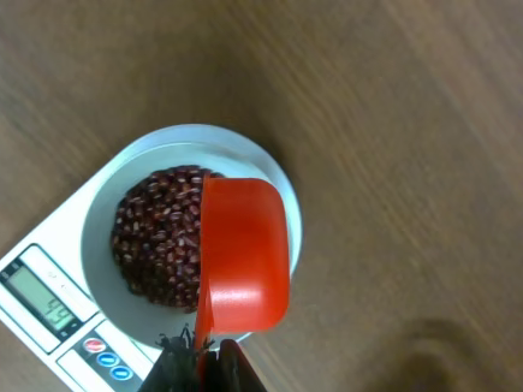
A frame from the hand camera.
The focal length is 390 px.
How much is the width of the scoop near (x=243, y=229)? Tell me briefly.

The scoop near (x=243, y=229) has a width of 27 mm.

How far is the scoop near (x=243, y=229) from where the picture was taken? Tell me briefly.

The z-distance from the camera to the scoop near (x=243, y=229) is 121 mm.

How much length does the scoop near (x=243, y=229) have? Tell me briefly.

The longest side of the scoop near (x=243, y=229) is approximately 50 mm.

